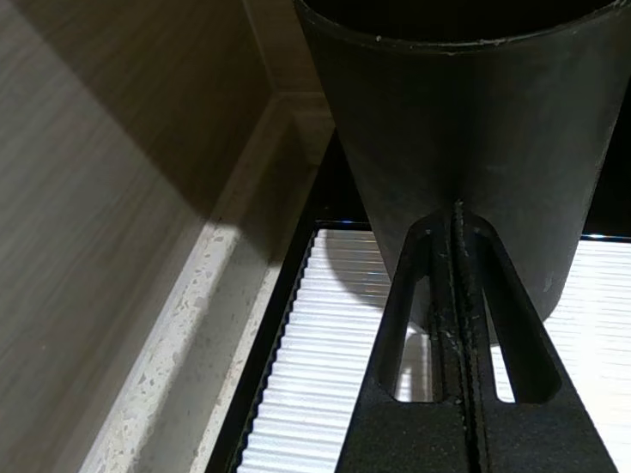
I need to know: is point (419, 148) nearer the camera than point (130, 459) is? Write 1 for yes and 0 for no. -> 1
I need to know: is point (157, 375) nearer the camera than point (454, 205) is? Write 1 for yes and 0 for no. -> 0
I need to know: is point (287, 427) nearer the camera than point (310, 201) is? Write 1 for yes and 0 for no. -> 1
